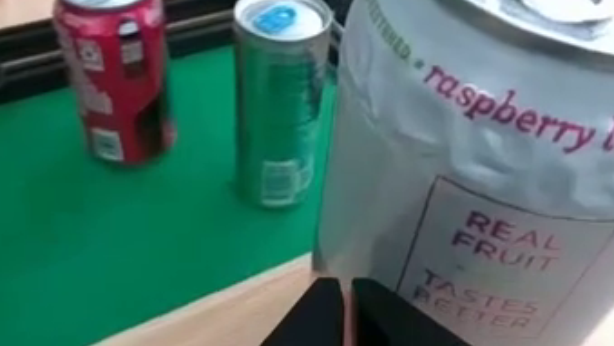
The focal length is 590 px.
- Say the depth of the surface at (x=218, y=238). I need it in centimetres. No need to be exact. Don't use digits.
- thirty-seven centimetres
- Quick one: depth of the beverage can at (x=549, y=131)? I need it in centimetres. No need to be exact. Don't use digits.
- nine centimetres
- Depth of the surface at (x=464, y=73) from the viewer? I need it in centimetres. No need to be exact. Don't use digits.
- nine centimetres
- The surface at (x=305, y=283) vs the surface at (x=479, y=109), which is nearer the lens?
- the surface at (x=479, y=109)
- From the beverage can at (x=549, y=131), how far is the surface at (x=613, y=29)? I need it in centimetres. No need to be exact. Don't use digits.
- two centimetres
- Report the depth value at the surface at (x=613, y=29). I need it in centimetres. No need to be exact. Don't use digits.
- nine centimetres
